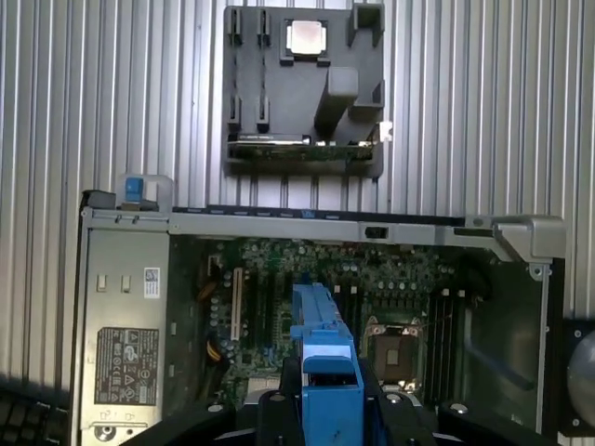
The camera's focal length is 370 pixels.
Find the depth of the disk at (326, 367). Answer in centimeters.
Around 12.6 centimeters.
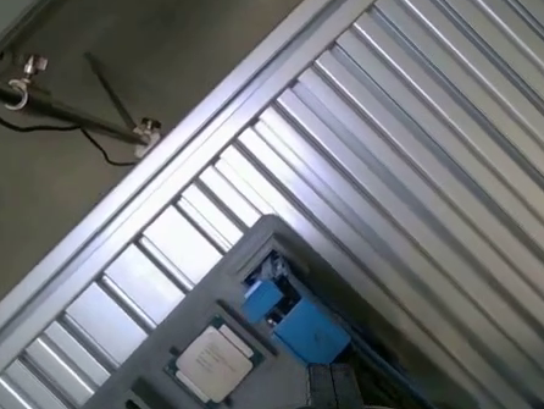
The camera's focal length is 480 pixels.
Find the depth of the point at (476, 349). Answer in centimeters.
Around 34.5 centimeters.
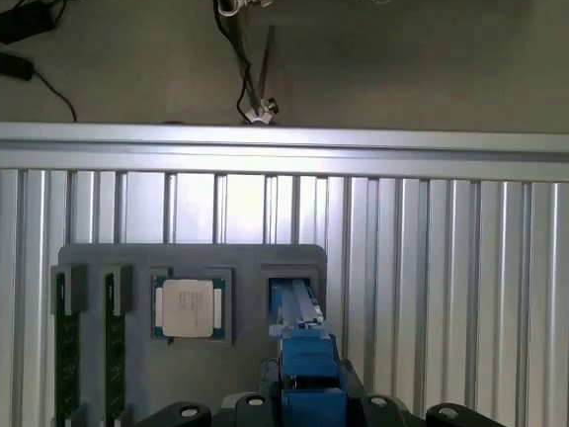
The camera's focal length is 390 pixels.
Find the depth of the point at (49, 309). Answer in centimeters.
Around 29.9 centimeters.
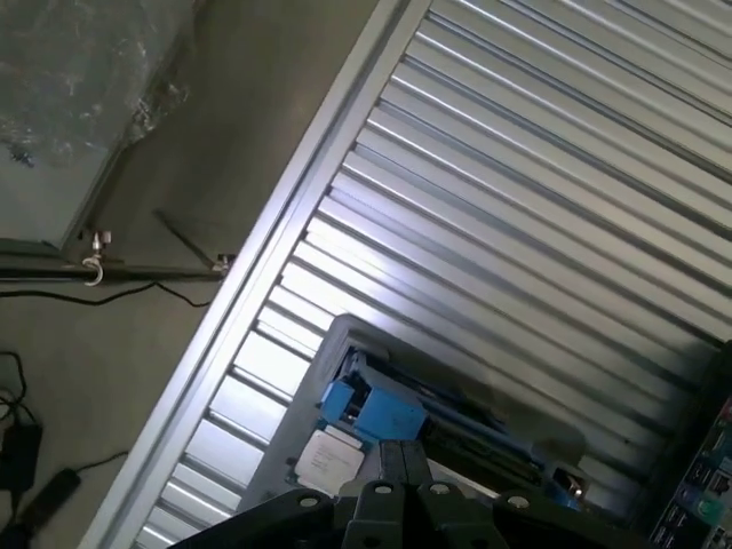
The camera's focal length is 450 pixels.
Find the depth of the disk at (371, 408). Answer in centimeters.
Around 18.7 centimeters.
